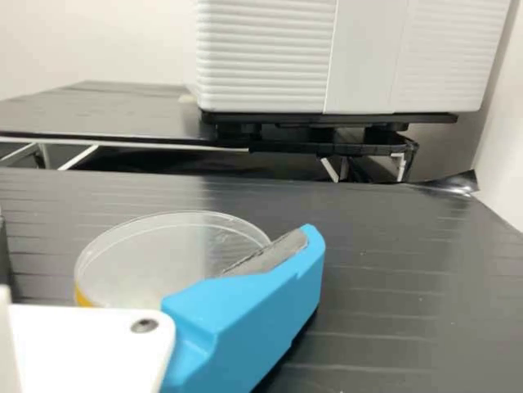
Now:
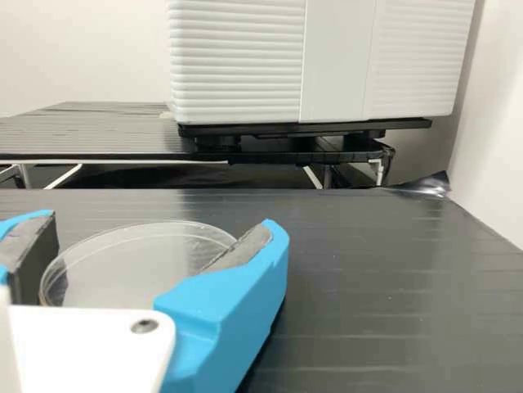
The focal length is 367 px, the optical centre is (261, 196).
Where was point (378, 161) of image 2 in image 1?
[401, 155]
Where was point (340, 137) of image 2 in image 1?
[362, 129]
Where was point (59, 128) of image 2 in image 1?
[79, 108]
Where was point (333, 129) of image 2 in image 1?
[355, 121]
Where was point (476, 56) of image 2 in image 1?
[508, 54]
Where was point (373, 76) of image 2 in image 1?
[401, 69]
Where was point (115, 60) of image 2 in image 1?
[134, 39]
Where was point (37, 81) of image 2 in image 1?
[55, 58]
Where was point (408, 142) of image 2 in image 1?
[431, 135]
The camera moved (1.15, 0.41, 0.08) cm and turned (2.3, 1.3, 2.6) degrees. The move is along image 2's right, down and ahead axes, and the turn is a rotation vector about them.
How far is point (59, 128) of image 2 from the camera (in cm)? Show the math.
Same point in image 1: (79, 108)
Lens distortion: small
With the camera's turn undone = (79, 108) rotated by (-2.3, -1.3, -2.6) degrees = (67, 131)
Shift in x = 67 - 59 = 8 px, too small to triangulate
Estimated depth: about 55.2 cm
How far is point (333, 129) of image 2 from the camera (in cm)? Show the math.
Same point in image 1: (355, 121)
Lens distortion: small
With the camera's turn undone = (355, 121) rotated by (-2.3, -1.3, -2.6) degrees = (342, 133)
Shift in x = 342 - 333 = 9 px, too small to triangulate
Estimated depth: about 39.1 cm
